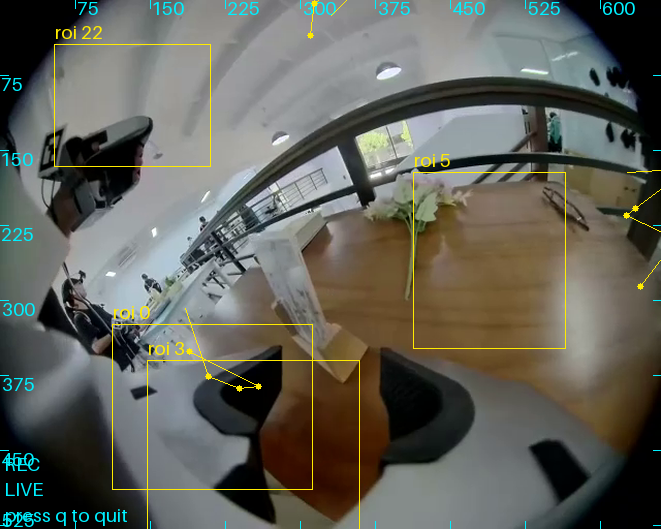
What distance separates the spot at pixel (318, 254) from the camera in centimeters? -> 35.8 cm
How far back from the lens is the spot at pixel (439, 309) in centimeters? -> 14.1 cm
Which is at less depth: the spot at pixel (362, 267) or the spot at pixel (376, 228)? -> The spot at pixel (362, 267)
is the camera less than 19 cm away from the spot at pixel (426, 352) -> Yes
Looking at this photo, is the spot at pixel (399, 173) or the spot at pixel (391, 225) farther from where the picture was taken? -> The spot at pixel (399, 173)
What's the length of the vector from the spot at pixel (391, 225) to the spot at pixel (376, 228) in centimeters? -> 3.5 cm
